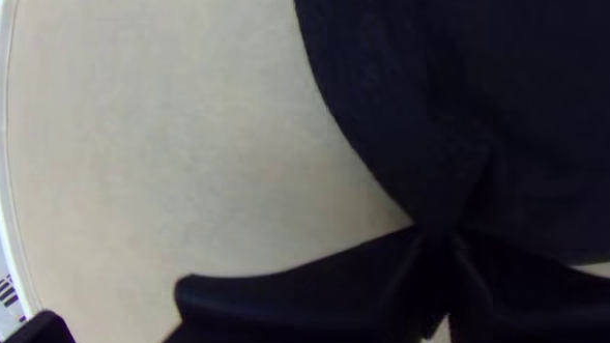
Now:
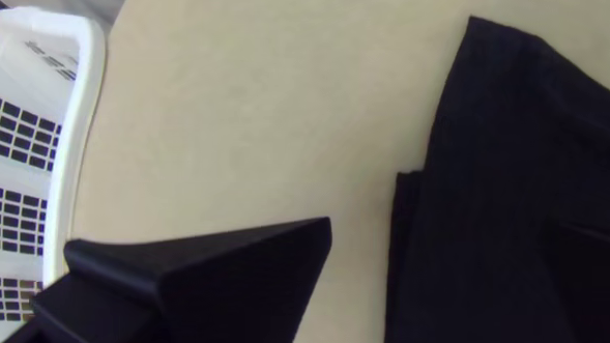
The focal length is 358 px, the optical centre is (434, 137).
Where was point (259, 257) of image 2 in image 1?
on the gripper
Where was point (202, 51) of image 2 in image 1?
out of view
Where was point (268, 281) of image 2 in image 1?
on the gripper
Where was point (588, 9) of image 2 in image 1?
out of view
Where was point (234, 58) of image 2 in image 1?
out of view
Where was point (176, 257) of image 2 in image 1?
on the gripper
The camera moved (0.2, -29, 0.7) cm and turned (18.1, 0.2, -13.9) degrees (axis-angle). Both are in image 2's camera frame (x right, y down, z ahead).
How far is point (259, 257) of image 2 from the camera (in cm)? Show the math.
In image 1: it moves with the camera, so can't triangulate
Depth ~ 6.6 cm
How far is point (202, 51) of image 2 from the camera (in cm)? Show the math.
In image 1: out of view, so can't triangulate
Depth ~ 16.1 cm
